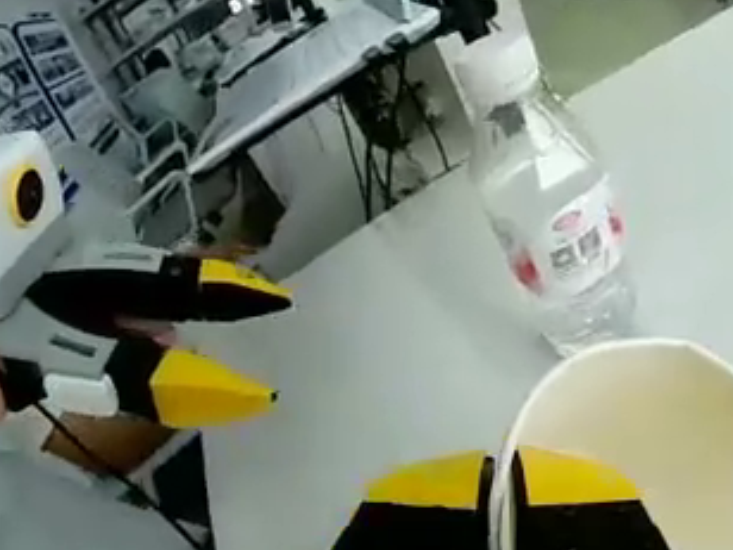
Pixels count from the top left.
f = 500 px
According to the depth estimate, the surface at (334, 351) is 37.2 centimeters from the camera.
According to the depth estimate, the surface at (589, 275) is 20.7 centimeters from the camera.
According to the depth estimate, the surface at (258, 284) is 24.9 centimeters from the camera.
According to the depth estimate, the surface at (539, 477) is 8.5 centimeters from the camera.
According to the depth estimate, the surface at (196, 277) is 24.0 centimeters from the camera.
